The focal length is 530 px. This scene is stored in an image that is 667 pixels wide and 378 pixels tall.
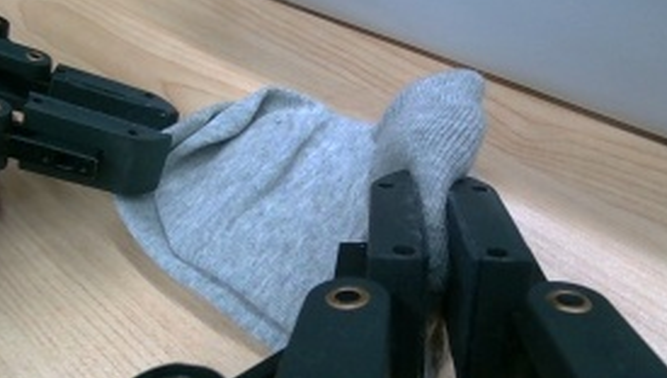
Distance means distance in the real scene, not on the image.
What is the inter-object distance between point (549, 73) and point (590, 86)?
0.015 m

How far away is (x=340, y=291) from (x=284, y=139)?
0.130m

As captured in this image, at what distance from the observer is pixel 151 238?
0.601 feet

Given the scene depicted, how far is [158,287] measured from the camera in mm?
176

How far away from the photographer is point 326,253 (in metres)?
0.164

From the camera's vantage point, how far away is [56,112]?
16.7 centimetres

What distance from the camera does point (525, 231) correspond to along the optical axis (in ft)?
0.528

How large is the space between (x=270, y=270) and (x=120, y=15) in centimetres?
18.0

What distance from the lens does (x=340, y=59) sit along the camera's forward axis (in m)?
0.226

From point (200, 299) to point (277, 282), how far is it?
27 millimetres

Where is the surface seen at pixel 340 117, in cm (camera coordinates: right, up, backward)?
(0.3, 2.7, -20.2)

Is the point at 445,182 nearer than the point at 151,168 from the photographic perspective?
Yes

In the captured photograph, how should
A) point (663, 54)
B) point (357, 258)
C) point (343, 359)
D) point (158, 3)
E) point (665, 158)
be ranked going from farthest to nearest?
point (158, 3) → point (665, 158) → point (663, 54) → point (357, 258) → point (343, 359)

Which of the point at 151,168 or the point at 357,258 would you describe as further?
the point at 151,168

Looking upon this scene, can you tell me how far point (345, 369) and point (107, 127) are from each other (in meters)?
0.140

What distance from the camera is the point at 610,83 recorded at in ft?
0.537

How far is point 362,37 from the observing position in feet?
0.761

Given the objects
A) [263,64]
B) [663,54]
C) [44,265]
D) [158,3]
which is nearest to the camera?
[663,54]

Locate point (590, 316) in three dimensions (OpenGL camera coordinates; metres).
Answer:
(0.032, -0.016, -0.062)

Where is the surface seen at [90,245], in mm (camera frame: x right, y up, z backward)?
(-83, -20, -191)

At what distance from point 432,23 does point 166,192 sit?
11.6 centimetres

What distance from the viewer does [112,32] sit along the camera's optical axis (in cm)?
26.9

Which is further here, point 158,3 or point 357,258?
point 158,3
